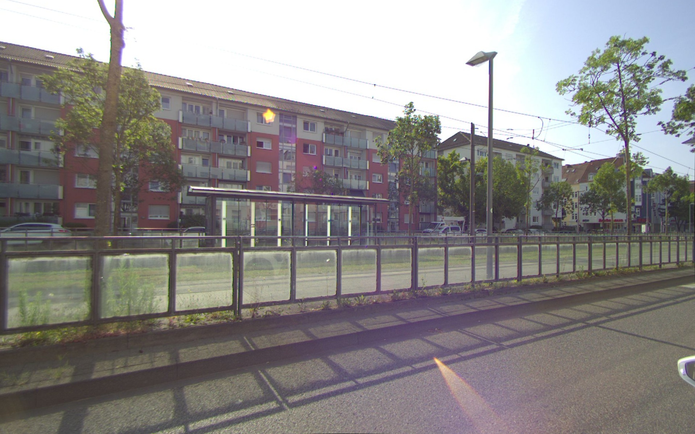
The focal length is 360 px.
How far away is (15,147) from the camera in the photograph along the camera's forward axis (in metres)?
29.3

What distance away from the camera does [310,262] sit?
42.1 ft

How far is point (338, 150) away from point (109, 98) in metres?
43.2

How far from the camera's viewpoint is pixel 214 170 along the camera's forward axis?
37.4 metres

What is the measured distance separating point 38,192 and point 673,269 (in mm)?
40812

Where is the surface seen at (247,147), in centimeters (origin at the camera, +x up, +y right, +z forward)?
(769, -1137, 3930)

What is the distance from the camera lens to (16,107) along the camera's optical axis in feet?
99.6

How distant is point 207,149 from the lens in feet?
123

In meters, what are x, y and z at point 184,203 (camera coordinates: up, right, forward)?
(1.58, -17.19, 37.09)

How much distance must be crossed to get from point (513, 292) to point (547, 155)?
247ft

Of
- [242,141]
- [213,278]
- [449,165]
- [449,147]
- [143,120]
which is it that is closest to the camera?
[213,278]

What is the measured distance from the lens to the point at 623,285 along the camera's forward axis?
818cm

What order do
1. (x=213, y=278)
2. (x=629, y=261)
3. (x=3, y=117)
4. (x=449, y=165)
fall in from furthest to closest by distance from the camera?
1. (x=449, y=165)
2. (x=3, y=117)
3. (x=629, y=261)
4. (x=213, y=278)

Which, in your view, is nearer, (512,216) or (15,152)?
(15,152)

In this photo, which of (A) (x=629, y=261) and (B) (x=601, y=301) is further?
(A) (x=629, y=261)

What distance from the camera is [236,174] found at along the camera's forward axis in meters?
38.6

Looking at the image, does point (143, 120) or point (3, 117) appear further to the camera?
point (3, 117)

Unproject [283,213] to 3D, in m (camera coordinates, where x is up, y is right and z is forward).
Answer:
(0.66, -7.84, 41.74)

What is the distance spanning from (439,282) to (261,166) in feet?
121

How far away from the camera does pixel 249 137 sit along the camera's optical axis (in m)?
39.7

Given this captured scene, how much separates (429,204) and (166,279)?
156 feet

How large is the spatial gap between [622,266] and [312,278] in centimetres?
862

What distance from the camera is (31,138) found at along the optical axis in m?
30.8
